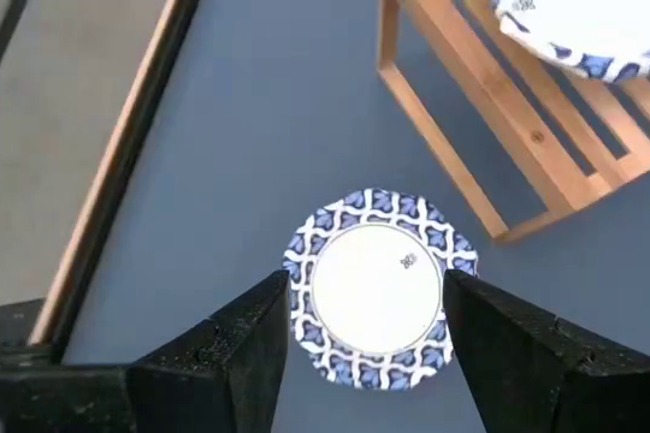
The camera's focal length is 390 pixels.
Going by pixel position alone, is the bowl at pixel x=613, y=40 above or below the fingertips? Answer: above
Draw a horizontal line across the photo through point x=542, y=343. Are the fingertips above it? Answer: yes
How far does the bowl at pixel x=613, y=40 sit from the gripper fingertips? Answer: 30.1 centimetres
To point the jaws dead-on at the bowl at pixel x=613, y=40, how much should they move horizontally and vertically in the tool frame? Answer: 19.4 centimetres to the right, 8.3 centimetres up
